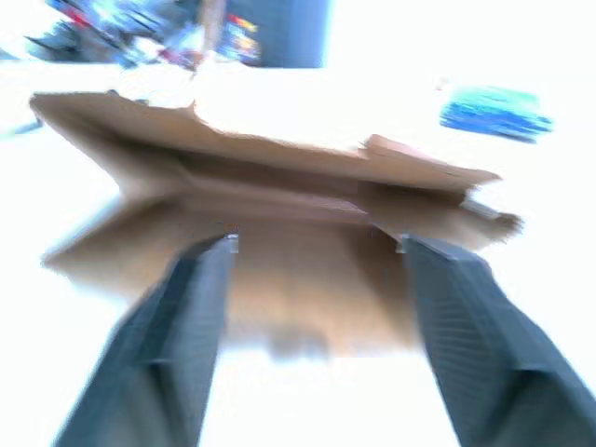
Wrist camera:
Going by depth from the camera, is the spot at column 474, row 430 the nearer one relative to the spot at column 431, row 241? True or false?
True
what's the real distance the spot at column 431, row 241 to the spot at column 474, row 430
Reply in plain English.
That's roughly 4.1 centimeters.
From this vantage point, how far off is the spot at column 187, row 415? Reply in plain English.
It's about 6.6 centimeters away.
What's the camera depth reading for the spot at column 439, row 381? Reply in plain English.
It's about 7.9 centimeters away.
How far off is the spot at column 449, row 298 from whoever took this picture? Reply in plain English.
Around 7.3 centimeters.
Distance of the spot at column 424, row 326 from the lens? Reply in plain English.
8.6 centimeters from the camera.
